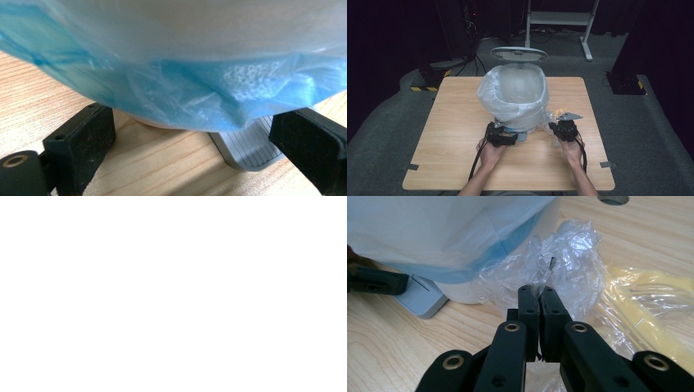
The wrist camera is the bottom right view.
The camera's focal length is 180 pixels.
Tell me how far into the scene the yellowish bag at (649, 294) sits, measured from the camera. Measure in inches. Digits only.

6.8

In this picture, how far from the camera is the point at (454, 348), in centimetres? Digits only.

16.4

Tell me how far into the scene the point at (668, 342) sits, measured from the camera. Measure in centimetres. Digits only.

14.1

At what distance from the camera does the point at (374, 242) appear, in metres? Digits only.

0.095

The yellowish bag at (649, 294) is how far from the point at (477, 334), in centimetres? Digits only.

17.1

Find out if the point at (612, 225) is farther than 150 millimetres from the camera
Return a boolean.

true

